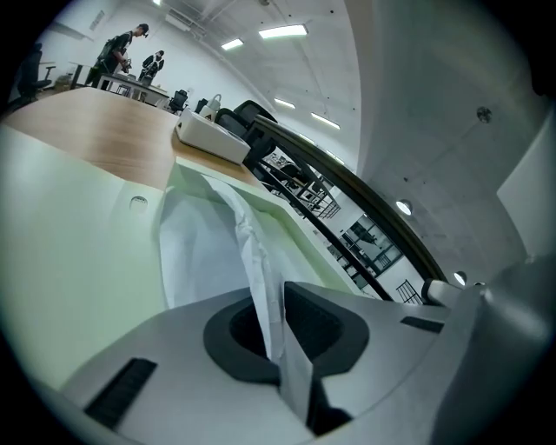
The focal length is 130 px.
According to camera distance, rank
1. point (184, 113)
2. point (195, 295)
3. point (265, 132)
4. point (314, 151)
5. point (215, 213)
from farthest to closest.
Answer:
point (265, 132) → point (314, 151) → point (184, 113) → point (215, 213) → point (195, 295)

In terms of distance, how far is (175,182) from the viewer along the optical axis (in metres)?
0.142

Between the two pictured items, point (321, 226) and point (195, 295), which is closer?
point (195, 295)

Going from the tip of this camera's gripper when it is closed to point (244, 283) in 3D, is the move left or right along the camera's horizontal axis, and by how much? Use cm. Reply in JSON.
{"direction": "left", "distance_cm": 4.6}

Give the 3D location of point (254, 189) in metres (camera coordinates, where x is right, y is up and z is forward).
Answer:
(-0.044, 0.055, 0.224)

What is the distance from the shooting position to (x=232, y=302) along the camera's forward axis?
0.073m

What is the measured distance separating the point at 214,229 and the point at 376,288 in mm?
573

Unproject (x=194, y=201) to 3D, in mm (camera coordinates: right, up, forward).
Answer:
(-119, 27, 166)

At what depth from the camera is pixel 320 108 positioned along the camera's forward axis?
3.557 meters

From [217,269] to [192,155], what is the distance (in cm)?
33.2

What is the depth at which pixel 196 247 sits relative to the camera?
0.414 feet

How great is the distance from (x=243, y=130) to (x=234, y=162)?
50.3 centimetres

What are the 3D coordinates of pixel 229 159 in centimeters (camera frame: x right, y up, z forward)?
(-18.6, 23.1, 45.6)

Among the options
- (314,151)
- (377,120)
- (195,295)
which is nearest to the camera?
(195,295)

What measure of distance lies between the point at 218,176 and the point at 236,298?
0.157 m

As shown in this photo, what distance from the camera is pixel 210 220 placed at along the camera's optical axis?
0.554 ft

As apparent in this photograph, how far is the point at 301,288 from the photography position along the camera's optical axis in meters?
0.090

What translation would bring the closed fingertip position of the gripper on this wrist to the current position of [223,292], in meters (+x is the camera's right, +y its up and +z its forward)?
(-0.061, -0.015, 0.001)

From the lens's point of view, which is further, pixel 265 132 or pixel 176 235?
pixel 265 132

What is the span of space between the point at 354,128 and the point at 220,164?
16.219ft

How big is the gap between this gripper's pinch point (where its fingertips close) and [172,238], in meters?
0.120

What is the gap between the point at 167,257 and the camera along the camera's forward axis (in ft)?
0.310

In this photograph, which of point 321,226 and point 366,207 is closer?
point 366,207

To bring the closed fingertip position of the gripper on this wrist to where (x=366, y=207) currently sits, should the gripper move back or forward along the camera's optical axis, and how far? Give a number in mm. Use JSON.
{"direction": "forward", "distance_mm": 322}

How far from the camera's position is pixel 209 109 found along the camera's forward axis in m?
0.508

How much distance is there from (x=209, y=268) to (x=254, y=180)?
441mm

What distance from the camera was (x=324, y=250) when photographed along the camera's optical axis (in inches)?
8.57
